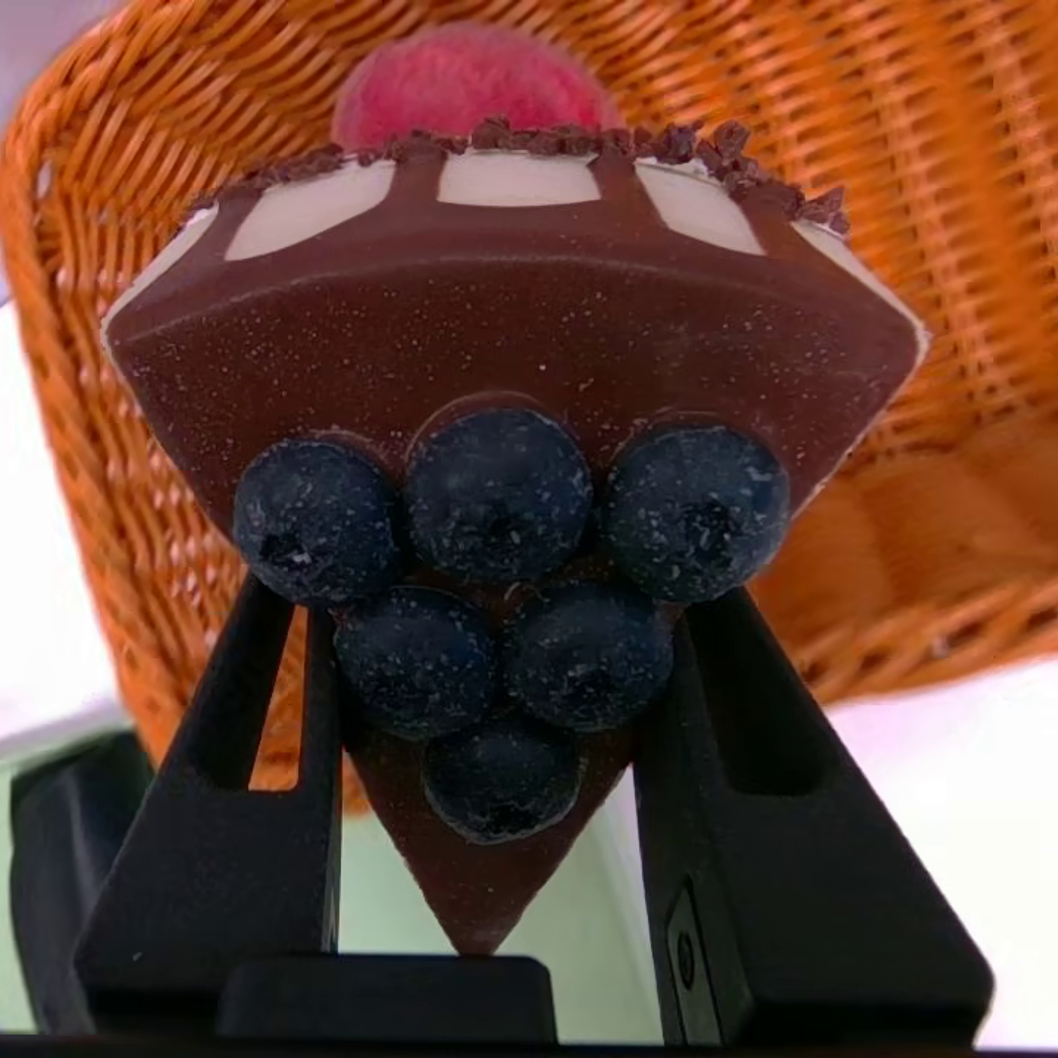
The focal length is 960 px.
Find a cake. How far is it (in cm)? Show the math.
Position in the image: (516, 354)
Edges: (297, 603), (867, 270)
Apparent size = √((867 − 297)² + (603 − 270)²) = 660 px
Physical size ≈ 5.1 cm
Distance from the camera = focal length × physical size ÷ apparent size = 960 × 5.1 ÷ 660 = 7.4 cm
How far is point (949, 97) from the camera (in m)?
0.222
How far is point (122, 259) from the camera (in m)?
0.270
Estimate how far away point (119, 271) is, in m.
0.270
